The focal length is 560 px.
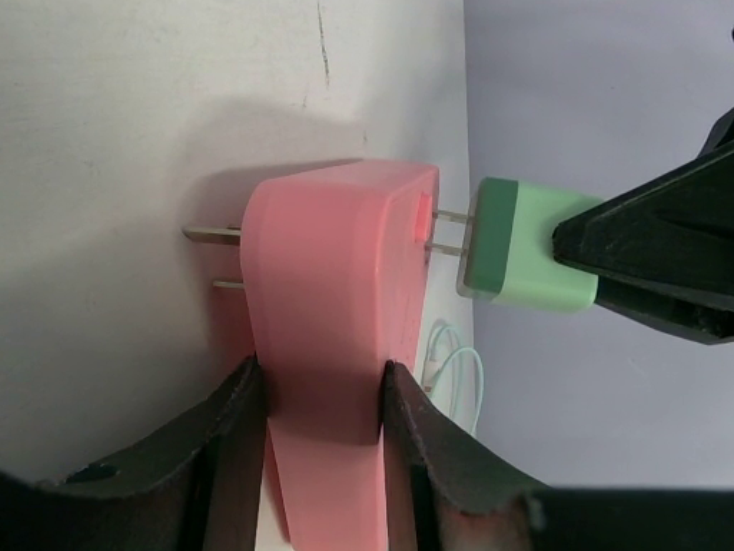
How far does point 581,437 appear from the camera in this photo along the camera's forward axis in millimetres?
576

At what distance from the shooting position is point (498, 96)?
1.603ft

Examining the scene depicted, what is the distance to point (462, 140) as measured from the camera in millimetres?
429

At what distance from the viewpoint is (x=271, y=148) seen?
6.70 inches

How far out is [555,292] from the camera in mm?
196

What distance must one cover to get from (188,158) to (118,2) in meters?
0.04

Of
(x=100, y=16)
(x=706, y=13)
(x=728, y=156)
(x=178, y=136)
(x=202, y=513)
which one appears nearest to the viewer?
(x=202, y=513)

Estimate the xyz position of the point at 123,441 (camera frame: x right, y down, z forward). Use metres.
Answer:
(-0.052, 0.036, 0.117)

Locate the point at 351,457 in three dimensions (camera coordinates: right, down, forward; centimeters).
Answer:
(-0.4, 4.8, 14.7)

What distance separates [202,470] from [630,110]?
1.552 ft

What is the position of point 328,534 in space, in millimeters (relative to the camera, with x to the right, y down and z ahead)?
(-12, 81, 171)

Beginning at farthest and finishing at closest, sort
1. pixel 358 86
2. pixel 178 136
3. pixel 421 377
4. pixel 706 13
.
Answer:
pixel 706 13
pixel 421 377
pixel 358 86
pixel 178 136

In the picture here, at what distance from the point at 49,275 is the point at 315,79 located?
125 millimetres

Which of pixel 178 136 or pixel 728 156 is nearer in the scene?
pixel 178 136

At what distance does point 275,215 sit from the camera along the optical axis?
0.383 feet

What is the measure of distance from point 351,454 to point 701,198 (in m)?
0.14

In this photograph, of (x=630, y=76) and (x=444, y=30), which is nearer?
(x=444, y=30)

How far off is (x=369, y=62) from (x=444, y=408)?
0.23 metres

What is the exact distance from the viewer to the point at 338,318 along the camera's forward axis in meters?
0.12

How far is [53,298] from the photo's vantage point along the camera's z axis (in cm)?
10.0

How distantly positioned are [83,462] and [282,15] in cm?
13.9

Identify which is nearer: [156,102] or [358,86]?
[156,102]

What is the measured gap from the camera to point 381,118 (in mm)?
257
